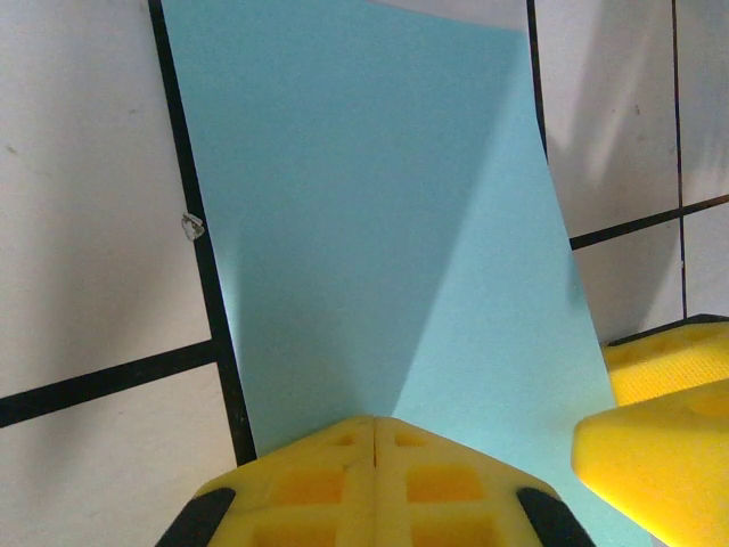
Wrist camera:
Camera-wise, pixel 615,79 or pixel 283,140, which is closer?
pixel 283,140

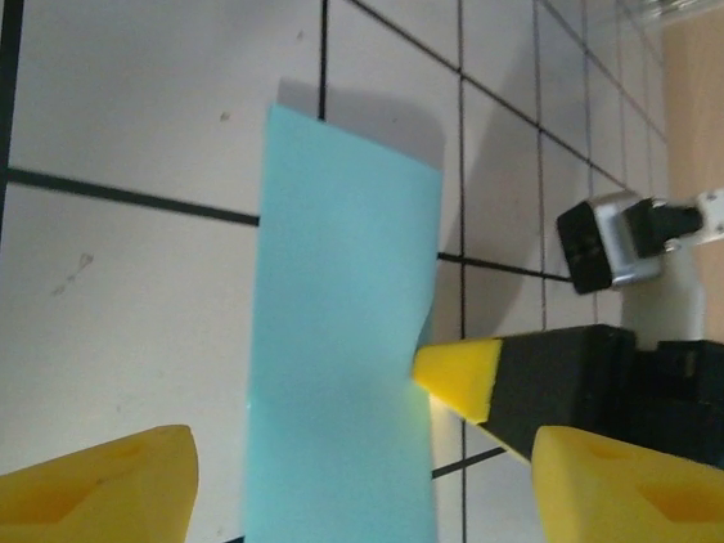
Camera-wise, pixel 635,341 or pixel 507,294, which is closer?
pixel 635,341

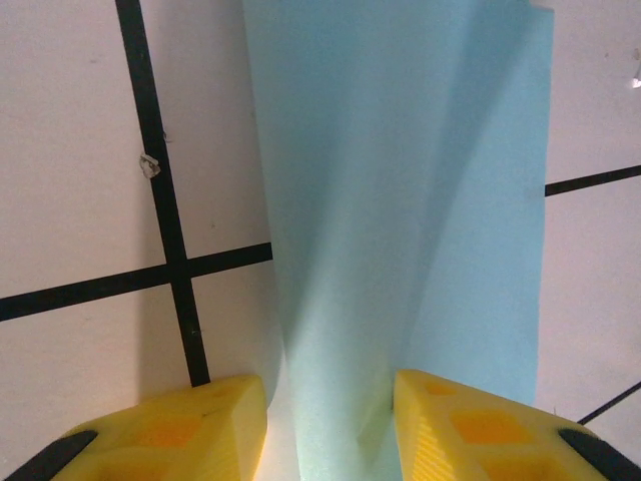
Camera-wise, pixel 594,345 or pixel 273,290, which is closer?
pixel 273,290

